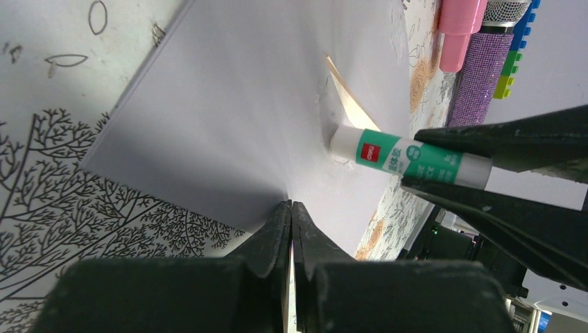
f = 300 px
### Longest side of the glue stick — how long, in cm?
around 7.6 cm

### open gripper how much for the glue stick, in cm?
around 1.7 cm

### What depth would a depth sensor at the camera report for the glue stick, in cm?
around 14.5 cm

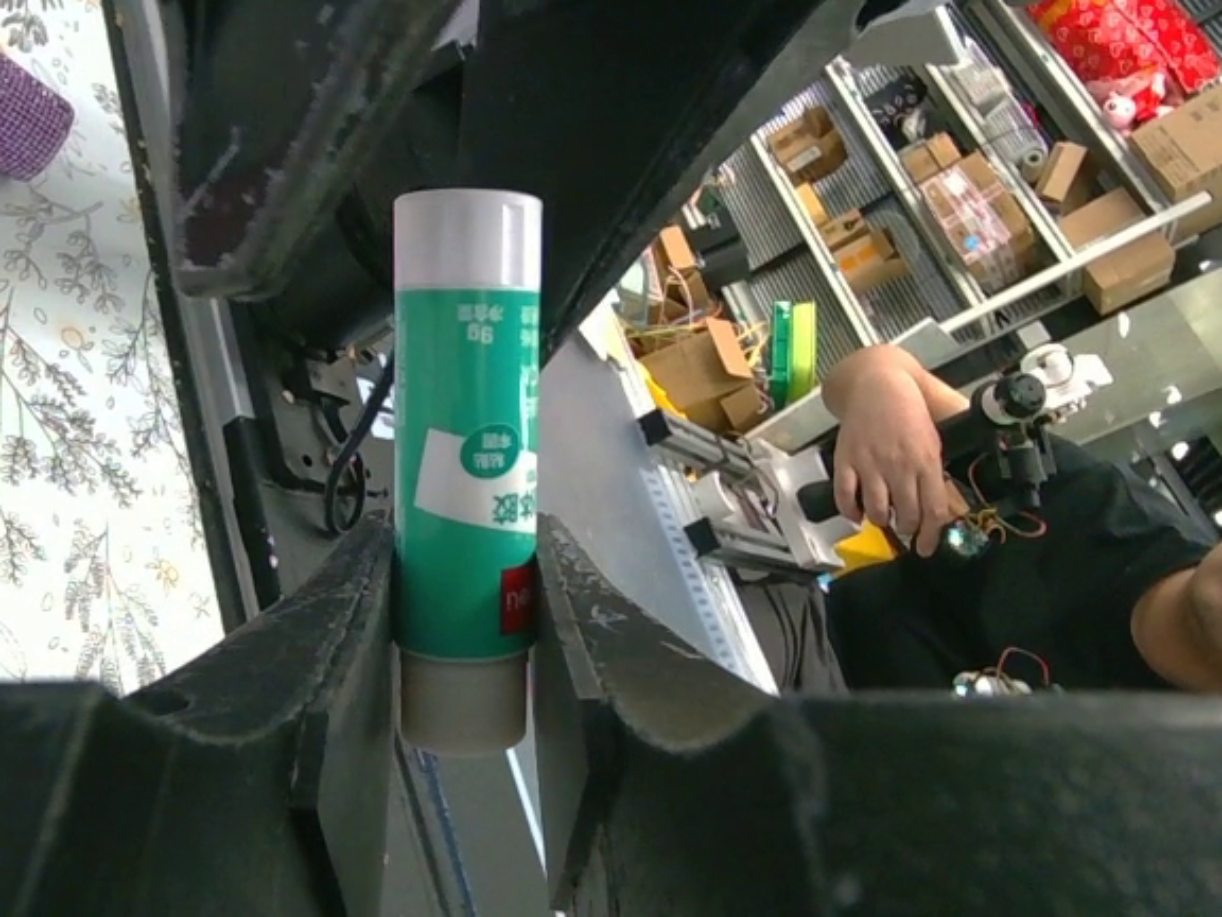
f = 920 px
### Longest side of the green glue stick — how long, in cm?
around 7.3 cm

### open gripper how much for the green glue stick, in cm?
around 1.8 cm

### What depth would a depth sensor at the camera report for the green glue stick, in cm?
around 11.3 cm

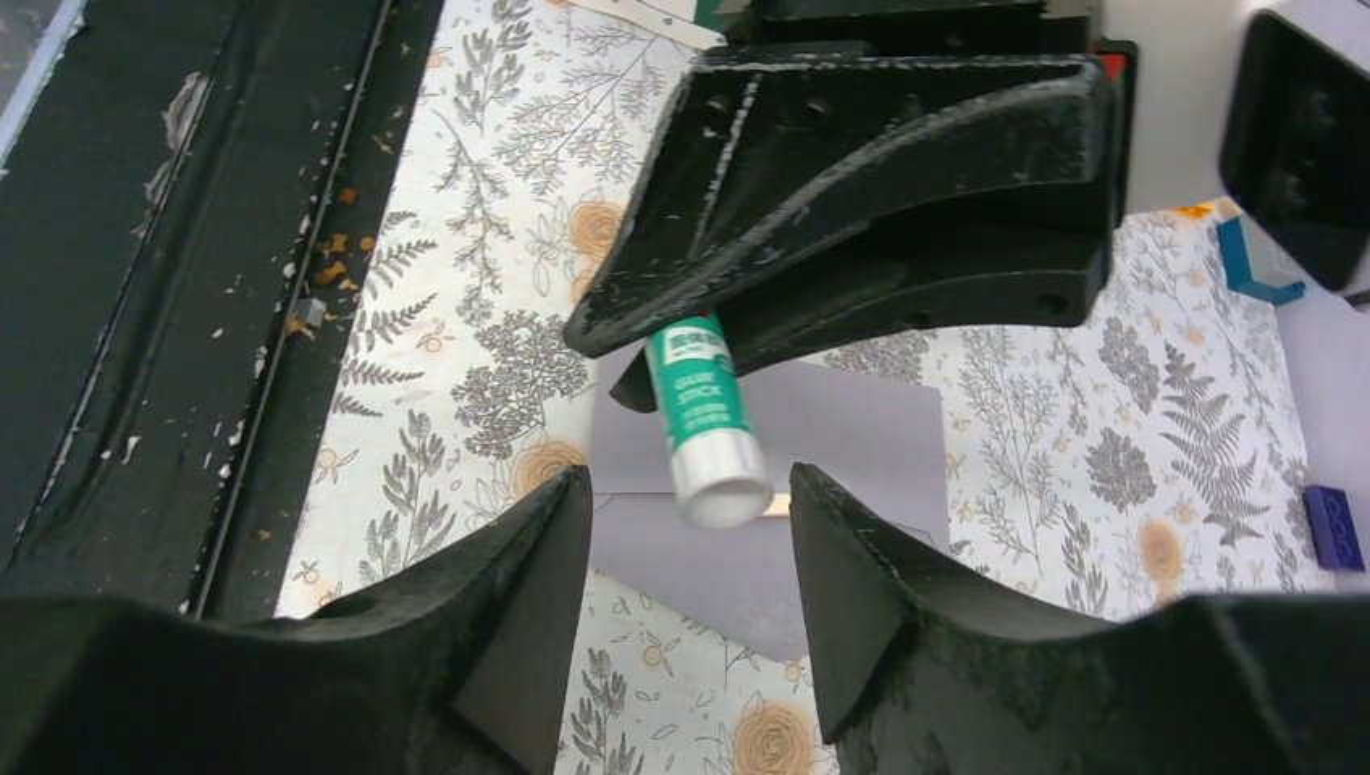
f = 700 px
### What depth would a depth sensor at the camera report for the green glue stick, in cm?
around 14.0 cm

